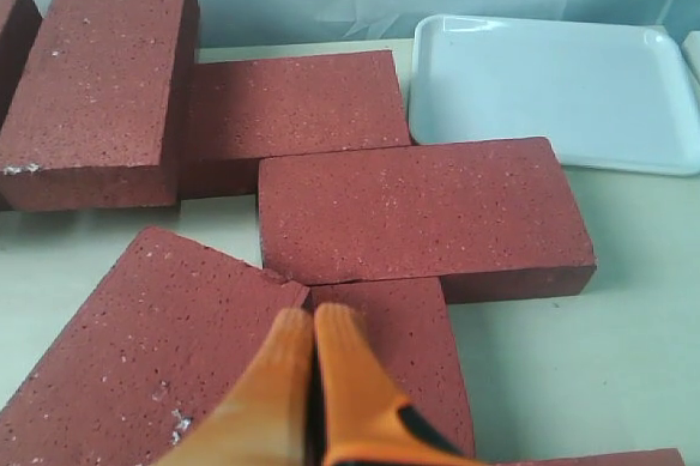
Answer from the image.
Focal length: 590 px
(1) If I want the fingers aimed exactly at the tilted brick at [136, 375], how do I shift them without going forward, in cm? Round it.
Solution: 10 centimeters to the left, 13 centimeters down
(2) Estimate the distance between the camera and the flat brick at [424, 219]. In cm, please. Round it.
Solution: approximately 43 centimeters
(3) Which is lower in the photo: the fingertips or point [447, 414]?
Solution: point [447, 414]
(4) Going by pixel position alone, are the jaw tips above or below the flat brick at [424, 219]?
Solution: below
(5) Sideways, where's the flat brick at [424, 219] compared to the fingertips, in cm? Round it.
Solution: 8 centimeters to the right
